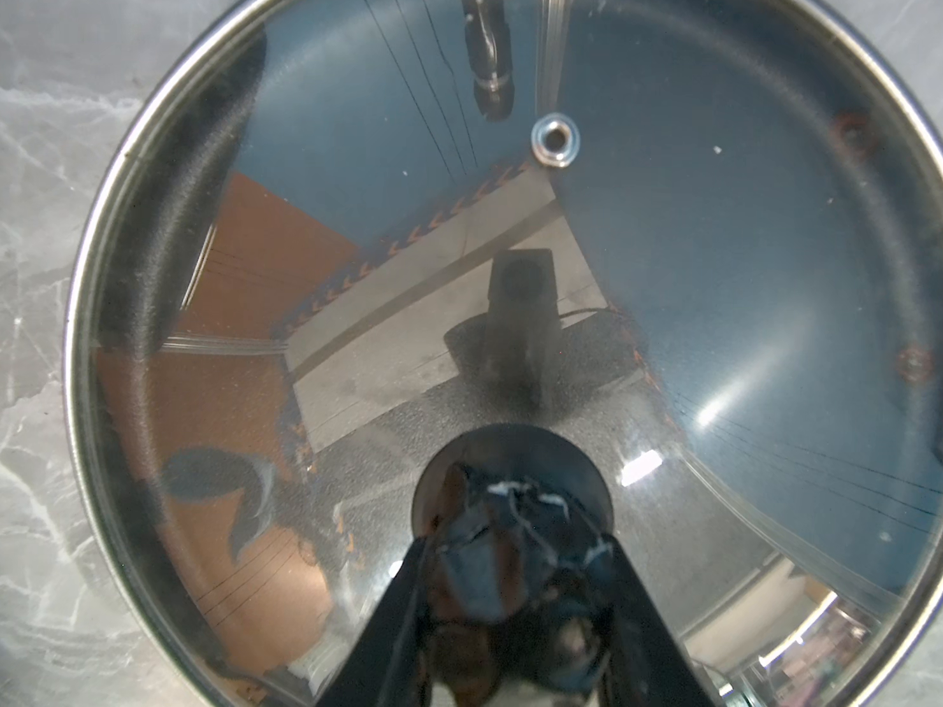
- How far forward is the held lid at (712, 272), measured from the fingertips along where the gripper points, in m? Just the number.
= 0.051
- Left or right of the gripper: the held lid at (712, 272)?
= right
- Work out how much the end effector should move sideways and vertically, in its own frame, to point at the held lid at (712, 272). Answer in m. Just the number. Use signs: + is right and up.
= 0.054, 0.044
